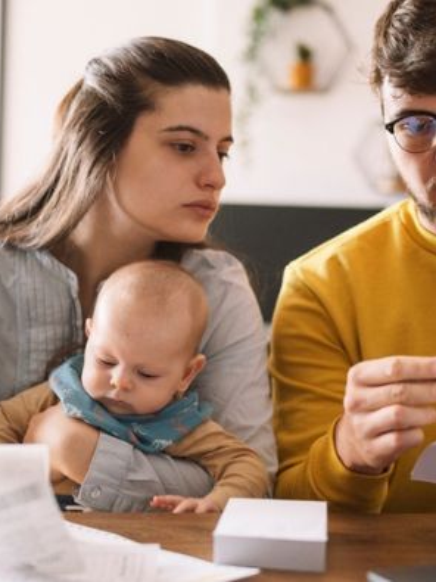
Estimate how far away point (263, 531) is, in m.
0.934
